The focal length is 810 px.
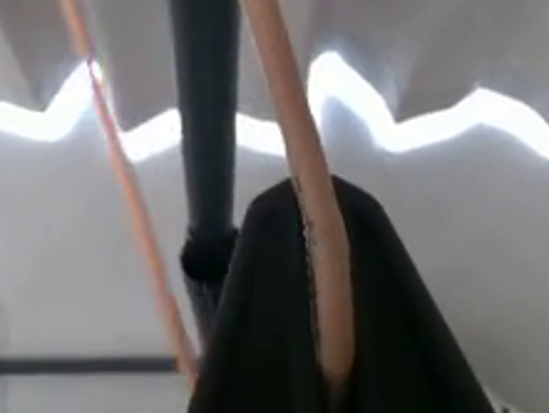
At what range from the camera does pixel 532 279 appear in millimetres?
1156

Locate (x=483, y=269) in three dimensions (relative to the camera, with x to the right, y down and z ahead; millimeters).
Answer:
(293, 90, 1157)

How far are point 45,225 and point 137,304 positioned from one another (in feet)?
0.58

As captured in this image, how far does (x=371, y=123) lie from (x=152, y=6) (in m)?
0.41

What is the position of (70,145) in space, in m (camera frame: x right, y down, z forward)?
(-0.303, -0.090, 1.176)

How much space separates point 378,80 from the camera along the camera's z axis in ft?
3.77

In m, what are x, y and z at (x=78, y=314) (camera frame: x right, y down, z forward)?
(-0.275, 0.150, 1.106)

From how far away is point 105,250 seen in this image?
1.14 m

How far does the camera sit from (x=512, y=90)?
1.16 meters

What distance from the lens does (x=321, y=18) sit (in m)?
0.97

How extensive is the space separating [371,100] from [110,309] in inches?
19.04

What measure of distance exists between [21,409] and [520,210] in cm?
75.6

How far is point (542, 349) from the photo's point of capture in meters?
1.13

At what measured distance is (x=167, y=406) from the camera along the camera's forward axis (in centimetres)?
107.4

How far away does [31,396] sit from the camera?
1066 mm

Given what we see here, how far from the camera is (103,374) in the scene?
1.08 meters
